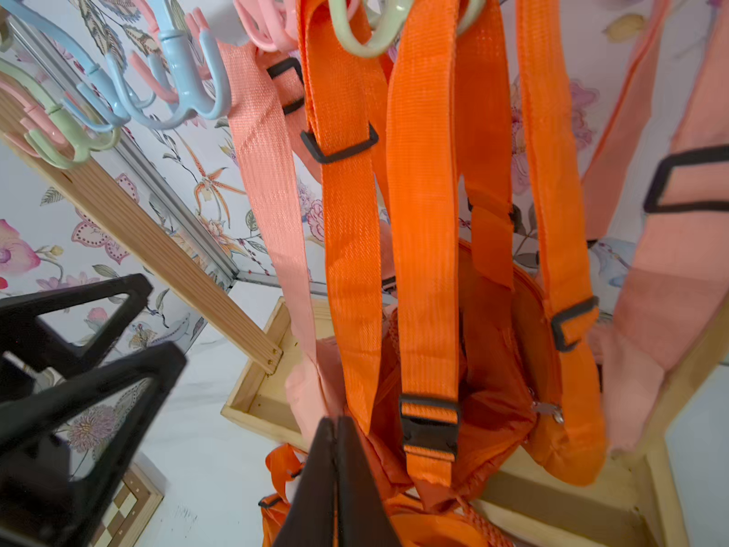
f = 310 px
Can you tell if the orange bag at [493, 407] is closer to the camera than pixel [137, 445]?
no

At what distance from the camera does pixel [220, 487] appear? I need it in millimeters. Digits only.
486

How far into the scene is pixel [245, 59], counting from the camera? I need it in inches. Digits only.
7

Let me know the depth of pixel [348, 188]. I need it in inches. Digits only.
7

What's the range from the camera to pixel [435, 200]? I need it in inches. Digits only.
6

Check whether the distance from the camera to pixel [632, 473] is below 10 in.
no

